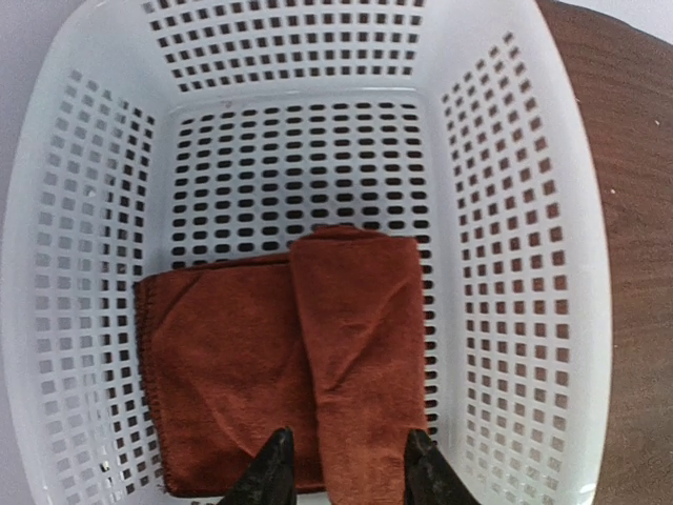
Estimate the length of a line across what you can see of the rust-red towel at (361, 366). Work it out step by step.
Actual size: about 5.5 cm
Edge pixels: (313, 374), (423, 356)
Apparent size = sqrt((423 - 313)^2 + (374 - 356)^2) = 111 px
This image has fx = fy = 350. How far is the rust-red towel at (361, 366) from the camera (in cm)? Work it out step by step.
Distance = focal length * actual size / apparent size = 350 * 5.5 / 111 = 17.3 cm
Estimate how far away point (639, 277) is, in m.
0.224
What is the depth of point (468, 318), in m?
0.201
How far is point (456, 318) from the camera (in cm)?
20.9
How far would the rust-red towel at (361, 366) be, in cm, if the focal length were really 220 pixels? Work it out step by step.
Distance = focal length * actual size / apparent size = 220 * 5.5 / 111 = 10.9 cm
